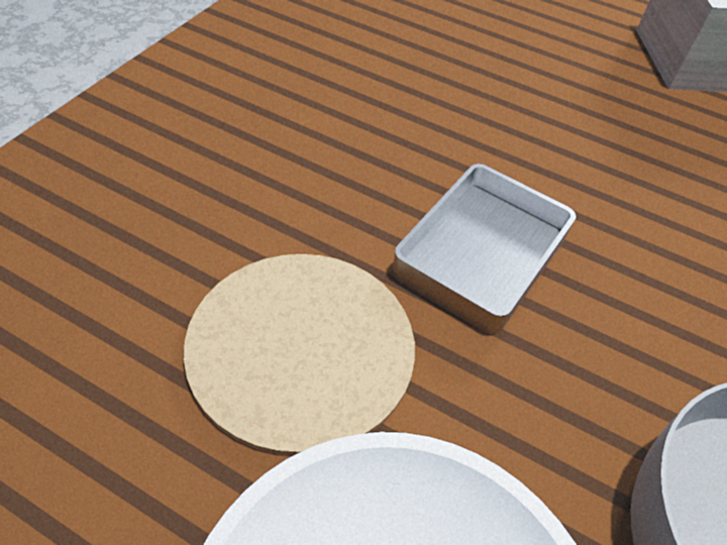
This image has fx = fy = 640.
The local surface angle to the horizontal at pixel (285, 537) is 45 degrees.
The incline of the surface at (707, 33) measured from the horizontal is 90 degrees.
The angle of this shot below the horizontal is 51 degrees.
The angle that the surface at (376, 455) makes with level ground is 62 degrees.
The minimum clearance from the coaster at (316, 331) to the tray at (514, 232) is 0.9 centimeters.
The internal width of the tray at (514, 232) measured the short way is 5.3 centimeters.
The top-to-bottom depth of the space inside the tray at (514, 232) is 1.3 centimeters.
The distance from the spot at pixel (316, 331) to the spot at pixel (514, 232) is 11.3 centimeters.
